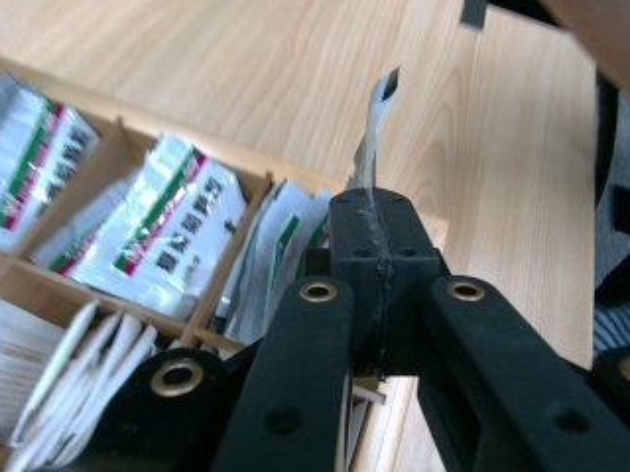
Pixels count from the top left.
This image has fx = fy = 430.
[request] distance camera point (69, 18)
Tell me briefly.
[reply] Around 315 millimeters.
[request] Where along the depth axis is point (209, 203), counting from the camera? Tell me briefly.
[reply] 179 millimeters from the camera.
[request] Need depth of point (617, 150) from the camera. Tell me briefly.
[reply] Maybe 1208 millimeters.
[request] Estimate the distance that separates point (617, 150) and point (209, 203). Tell me briefly.
[reply] Around 1411 millimeters, point to point.
[request] depth of point (508, 183)
Tell me briefly.
[reply] It's about 291 millimeters away.
